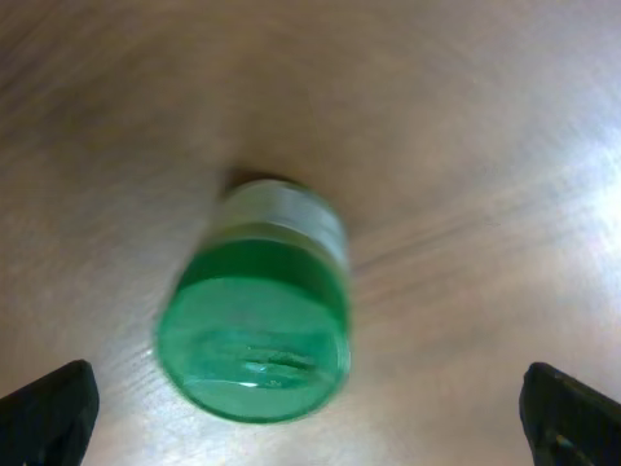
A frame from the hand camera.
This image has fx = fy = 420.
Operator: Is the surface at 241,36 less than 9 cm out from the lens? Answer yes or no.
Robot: no
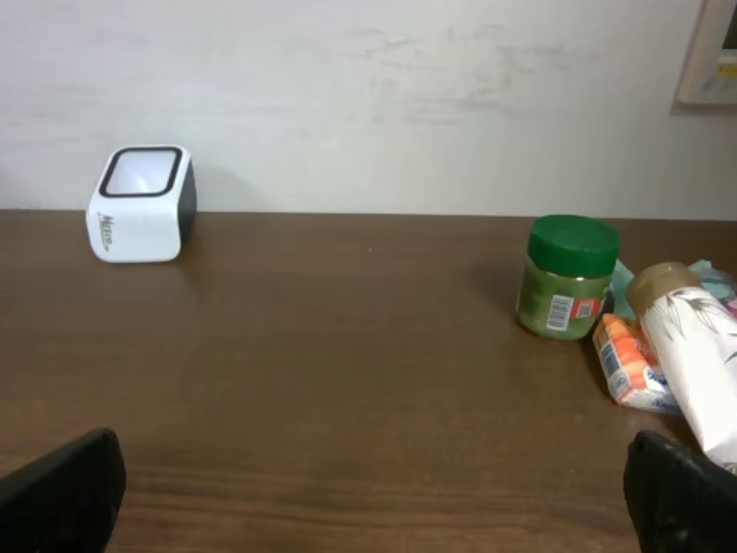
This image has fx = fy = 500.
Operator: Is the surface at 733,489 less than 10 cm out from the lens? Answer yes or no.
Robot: yes
